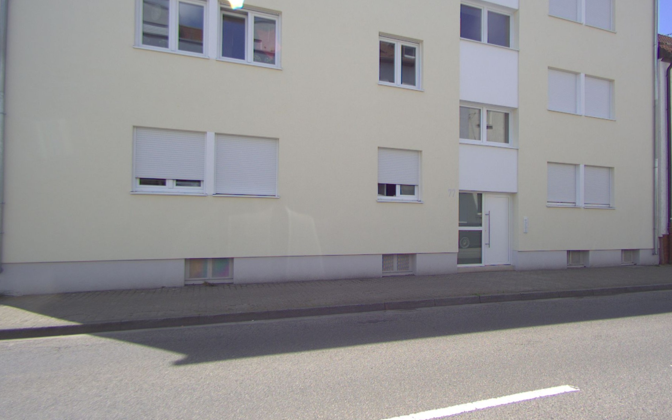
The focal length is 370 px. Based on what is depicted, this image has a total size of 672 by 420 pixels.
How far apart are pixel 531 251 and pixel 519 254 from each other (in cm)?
42

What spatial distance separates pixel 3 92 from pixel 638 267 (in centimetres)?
1496

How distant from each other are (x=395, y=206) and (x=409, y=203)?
16.6 inches

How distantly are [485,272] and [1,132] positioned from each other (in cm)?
991

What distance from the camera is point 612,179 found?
466 inches

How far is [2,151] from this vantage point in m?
6.65

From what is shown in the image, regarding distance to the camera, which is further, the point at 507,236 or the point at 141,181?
the point at 507,236

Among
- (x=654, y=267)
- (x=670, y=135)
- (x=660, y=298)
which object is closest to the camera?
(x=660, y=298)

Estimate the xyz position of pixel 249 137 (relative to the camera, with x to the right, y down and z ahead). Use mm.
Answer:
(-1897, -1532, 8143)

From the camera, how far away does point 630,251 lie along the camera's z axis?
40.5 feet

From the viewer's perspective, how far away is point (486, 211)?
1040cm

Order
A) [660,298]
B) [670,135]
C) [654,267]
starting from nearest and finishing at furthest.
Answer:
[660,298], [654,267], [670,135]

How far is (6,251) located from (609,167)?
620 inches

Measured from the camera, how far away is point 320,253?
8.60 metres

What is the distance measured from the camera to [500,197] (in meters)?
10.6

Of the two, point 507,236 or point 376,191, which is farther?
point 507,236

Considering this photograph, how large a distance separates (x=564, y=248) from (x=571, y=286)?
175 inches

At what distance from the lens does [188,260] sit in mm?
7850

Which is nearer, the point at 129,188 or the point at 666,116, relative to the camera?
the point at 129,188

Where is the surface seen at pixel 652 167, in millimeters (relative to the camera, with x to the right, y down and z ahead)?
(10901, -1398, 12454)

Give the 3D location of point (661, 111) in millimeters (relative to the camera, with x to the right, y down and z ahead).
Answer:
(11225, -3255, 12462)

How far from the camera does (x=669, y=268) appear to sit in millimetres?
9919

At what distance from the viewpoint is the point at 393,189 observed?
9314 millimetres
